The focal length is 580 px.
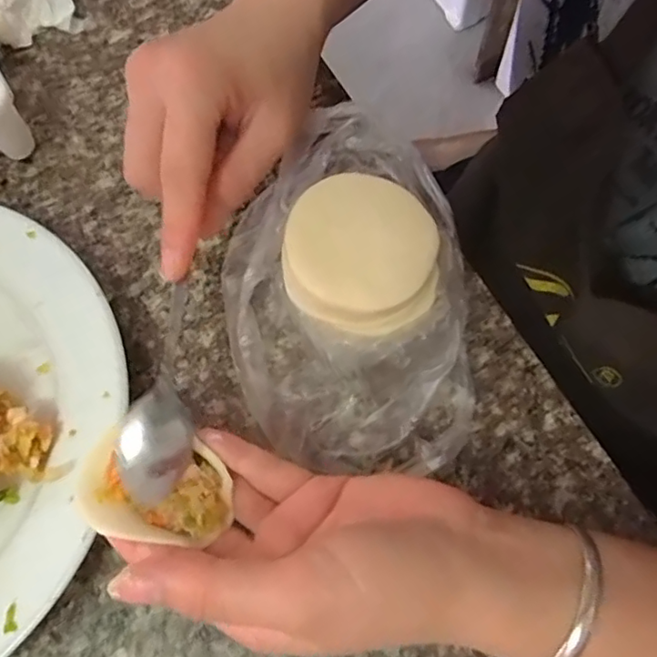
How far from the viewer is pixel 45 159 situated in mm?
345

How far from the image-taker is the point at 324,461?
275 mm

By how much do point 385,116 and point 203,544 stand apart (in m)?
1.191

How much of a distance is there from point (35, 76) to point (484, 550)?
372mm

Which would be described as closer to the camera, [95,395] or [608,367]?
[95,395]

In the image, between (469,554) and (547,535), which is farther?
(547,535)

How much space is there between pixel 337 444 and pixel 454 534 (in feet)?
0.302

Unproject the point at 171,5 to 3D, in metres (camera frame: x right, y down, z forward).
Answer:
(-0.104, -0.214, 0.386)

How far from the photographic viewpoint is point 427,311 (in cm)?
27.0

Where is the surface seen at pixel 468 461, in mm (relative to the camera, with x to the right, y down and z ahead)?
(66, 63, 278)

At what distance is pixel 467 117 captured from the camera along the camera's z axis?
1324 mm

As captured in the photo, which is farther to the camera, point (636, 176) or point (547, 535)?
point (636, 176)

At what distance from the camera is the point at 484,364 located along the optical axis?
294 millimetres

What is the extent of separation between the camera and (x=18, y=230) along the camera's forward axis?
29.9 centimetres

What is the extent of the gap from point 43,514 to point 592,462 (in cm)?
25.1

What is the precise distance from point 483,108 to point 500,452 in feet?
3.975

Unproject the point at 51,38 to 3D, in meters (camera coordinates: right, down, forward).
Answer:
(-0.179, -0.187, 0.377)

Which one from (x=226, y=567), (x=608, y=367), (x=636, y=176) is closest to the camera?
(x=226, y=567)

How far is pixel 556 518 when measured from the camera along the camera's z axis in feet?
0.881

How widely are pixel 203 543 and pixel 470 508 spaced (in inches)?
4.19

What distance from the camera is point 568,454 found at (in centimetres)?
27.8

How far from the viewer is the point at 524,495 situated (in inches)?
10.70

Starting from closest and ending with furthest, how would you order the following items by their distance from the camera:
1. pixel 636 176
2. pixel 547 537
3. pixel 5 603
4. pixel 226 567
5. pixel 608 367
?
pixel 226 567
pixel 547 537
pixel 5 603
pixel 636 176
pixel 608 367
